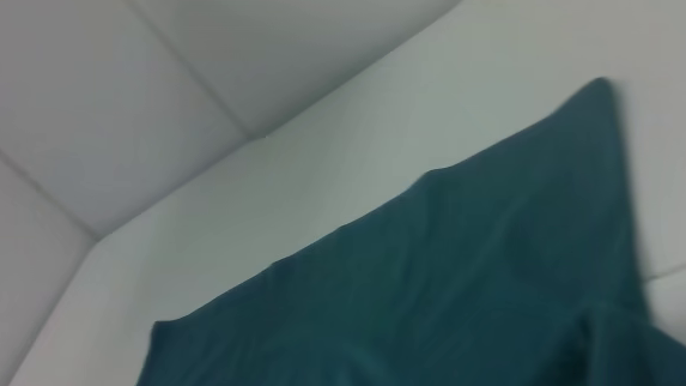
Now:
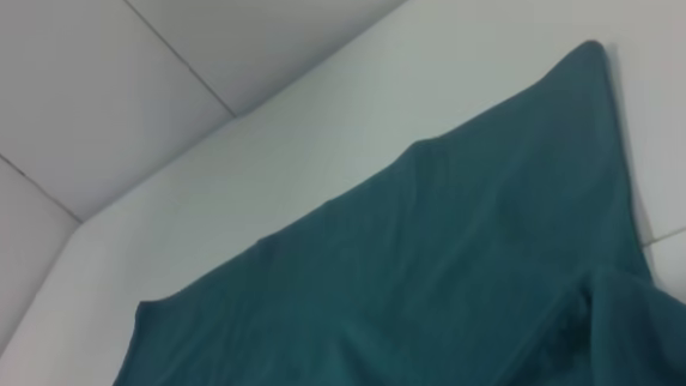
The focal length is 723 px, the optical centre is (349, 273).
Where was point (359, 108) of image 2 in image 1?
[373, 136]
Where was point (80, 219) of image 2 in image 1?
[98, 237]
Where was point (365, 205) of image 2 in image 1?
[377, 233]
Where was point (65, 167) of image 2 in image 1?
[85, 186]
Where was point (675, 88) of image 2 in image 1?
[679, 127]
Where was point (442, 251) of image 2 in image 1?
[450, 280]
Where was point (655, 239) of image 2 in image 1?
[656, 275]
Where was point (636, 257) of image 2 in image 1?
[637, 293]
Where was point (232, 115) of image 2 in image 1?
[250, 136]
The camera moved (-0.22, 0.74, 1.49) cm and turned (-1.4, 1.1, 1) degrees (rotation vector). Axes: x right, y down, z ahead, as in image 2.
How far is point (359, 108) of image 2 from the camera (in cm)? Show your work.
Match in image 1: (373, 136)
Lens distortion: small
Corrected for the turn = (373, 136) rotated by (1.4, -1.1, -1) degrees = (357, 117)
Shift in y = 117 - 108 = 9 px, too small to triangulate
Depth by eye ≈ 81.6 cm
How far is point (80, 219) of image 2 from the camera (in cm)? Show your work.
Match in image 1: (98, 237)
Lens distortion: small
Corrected for the turn = (98, 237) rotated by (1.4, -1.1, -1) degrees = (81, 224)
Shift in y = 224 - 219 = 5 px, too small to triangulate
Depth by eye ≈ 137.6 cm
